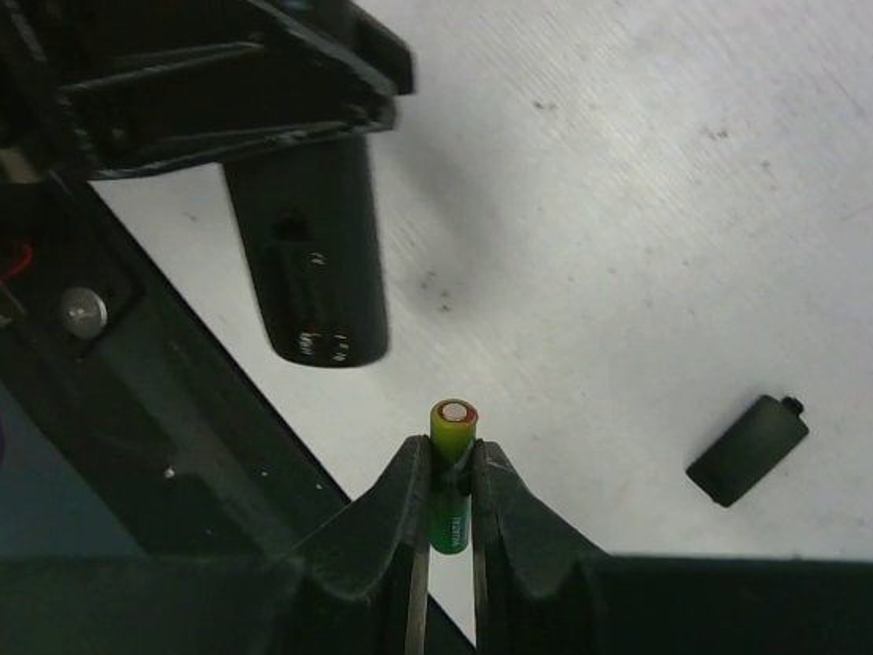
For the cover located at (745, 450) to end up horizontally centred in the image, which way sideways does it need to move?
Left
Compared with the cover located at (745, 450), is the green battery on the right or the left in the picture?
Left
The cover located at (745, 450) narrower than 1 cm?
No
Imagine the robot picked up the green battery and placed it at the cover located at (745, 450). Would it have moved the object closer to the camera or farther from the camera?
Farther
